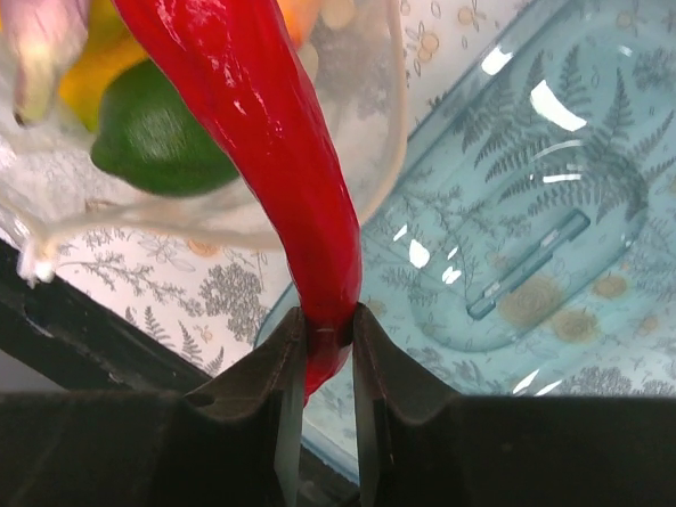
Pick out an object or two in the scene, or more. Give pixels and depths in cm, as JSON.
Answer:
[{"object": "lime", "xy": [157, 139], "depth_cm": 17.3}, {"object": "red chilli", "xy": [266, 116], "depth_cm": 9.9}]

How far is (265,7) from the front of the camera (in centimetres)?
9.6

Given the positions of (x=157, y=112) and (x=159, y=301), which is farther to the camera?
(x=159, y=301)

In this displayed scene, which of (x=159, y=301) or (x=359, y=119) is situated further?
(x=159, y=301)

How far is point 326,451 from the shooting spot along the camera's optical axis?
1.389 ft

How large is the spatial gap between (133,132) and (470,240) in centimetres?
23.2

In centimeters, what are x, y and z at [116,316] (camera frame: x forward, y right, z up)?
(39.3, -19.6, -5.6)

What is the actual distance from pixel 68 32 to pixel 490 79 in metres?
0.225

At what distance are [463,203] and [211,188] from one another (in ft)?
0.592

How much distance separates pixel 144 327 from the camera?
0.394 m

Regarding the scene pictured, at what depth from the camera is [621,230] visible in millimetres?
303

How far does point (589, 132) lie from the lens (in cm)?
28.0

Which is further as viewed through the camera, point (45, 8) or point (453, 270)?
point (453, 270)

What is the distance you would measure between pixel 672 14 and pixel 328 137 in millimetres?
254

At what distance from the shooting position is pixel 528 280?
1.071ft

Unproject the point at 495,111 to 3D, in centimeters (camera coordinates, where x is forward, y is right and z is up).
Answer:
(28.3, 9.9, 9.0)

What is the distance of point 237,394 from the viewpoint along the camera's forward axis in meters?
0.075

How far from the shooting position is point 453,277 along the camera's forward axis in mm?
333
